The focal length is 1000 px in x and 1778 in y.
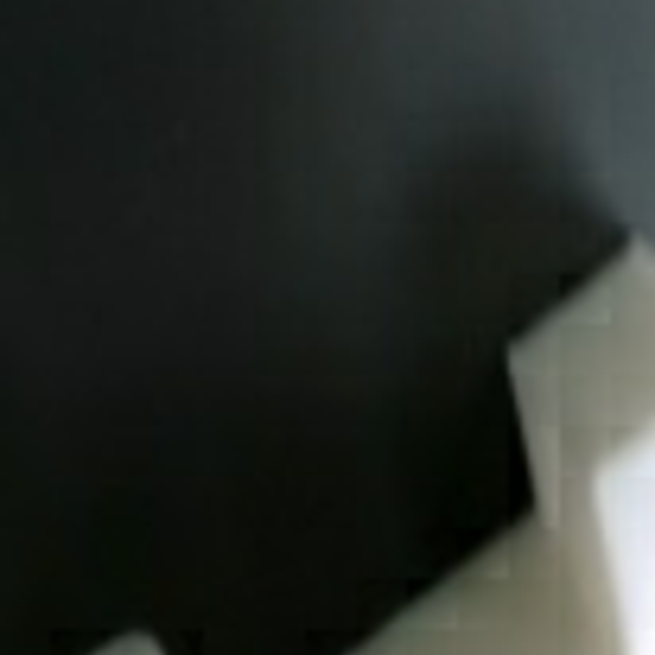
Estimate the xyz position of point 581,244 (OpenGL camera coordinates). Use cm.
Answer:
(3.6, 0.6, -14.7)

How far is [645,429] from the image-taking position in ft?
0.393

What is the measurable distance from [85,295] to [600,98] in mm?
73

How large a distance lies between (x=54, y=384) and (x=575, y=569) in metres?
0.072

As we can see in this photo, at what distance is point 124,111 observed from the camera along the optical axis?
133 millimetres

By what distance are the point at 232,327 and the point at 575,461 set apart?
0.047 meters

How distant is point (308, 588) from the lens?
0.147 metres

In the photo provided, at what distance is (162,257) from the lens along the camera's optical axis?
136 millimetres

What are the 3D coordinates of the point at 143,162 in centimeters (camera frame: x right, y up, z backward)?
(-2.5, 1.2, -13.4)

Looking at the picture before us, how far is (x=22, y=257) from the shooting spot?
133 mm

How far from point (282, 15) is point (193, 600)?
48 millimetres

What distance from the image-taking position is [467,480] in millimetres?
149

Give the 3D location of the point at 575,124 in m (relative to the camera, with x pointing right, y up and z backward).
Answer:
(0.034, 0.016, -0.144)

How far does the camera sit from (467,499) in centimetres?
14.9

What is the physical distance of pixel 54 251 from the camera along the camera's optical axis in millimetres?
134

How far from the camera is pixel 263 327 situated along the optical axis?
0.460ft

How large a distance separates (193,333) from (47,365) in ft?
0.066
